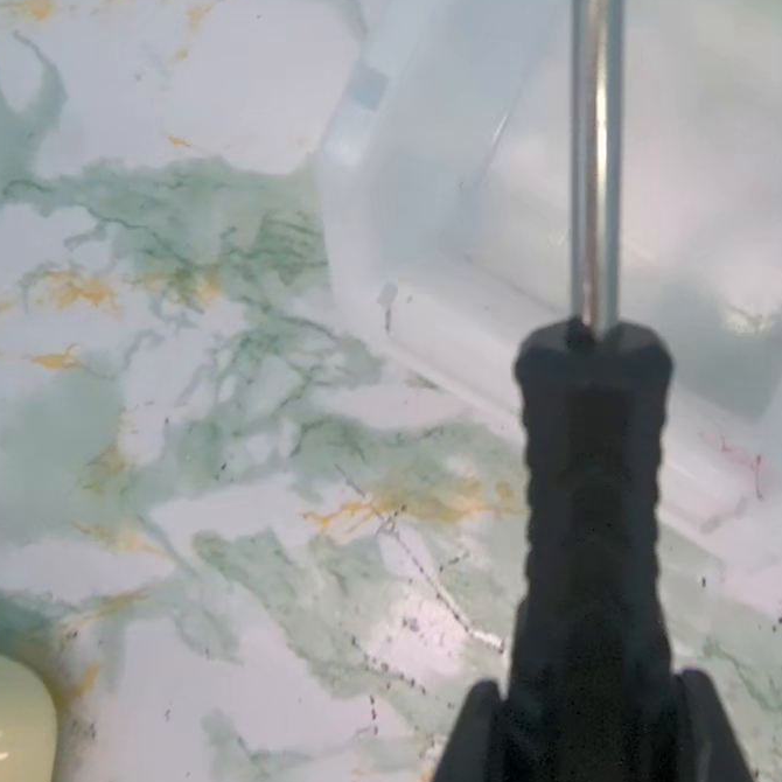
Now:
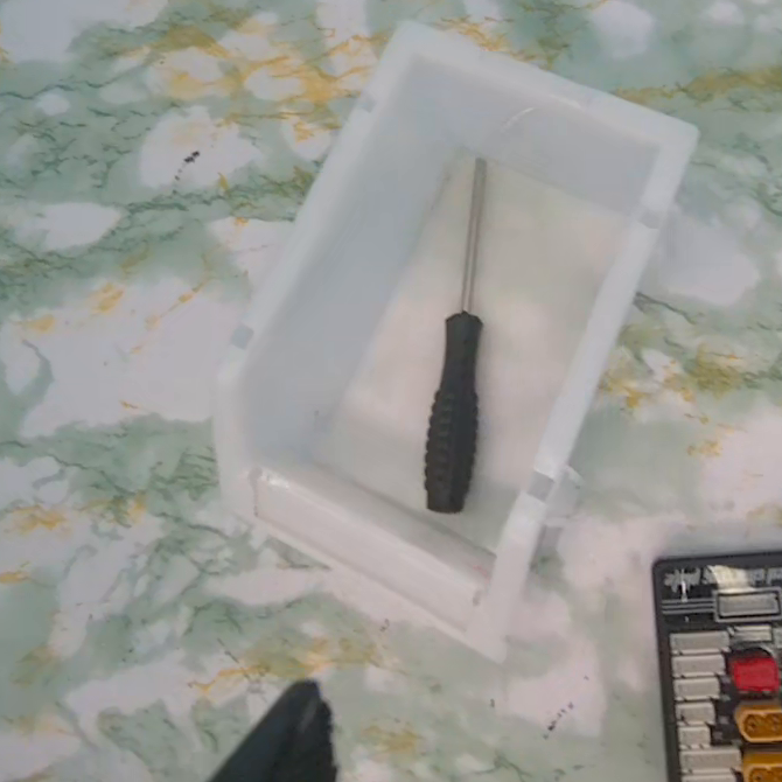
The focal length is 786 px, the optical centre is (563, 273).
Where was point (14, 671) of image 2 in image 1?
[81, 475]
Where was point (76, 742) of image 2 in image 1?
[170, 564]
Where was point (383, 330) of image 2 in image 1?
[553, 56]
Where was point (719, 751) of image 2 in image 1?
out of view
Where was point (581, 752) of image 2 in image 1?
out of view
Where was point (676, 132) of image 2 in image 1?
out of view
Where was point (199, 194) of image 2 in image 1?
out of view
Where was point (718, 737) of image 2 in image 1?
out of view
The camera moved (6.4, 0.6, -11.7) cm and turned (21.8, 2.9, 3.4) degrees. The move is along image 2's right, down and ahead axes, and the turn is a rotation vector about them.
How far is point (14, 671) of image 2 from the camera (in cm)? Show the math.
In image 1: (81, 475)
Lens distortion: small, but non-square pixels can throw off triangulation
Depth ≈ 31.7 cm
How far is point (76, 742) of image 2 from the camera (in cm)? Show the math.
In image 1: (170, 564)
Lens distortion: small, but non-square pixels can throw off triangulation
Depth ≈ 30.6 cm
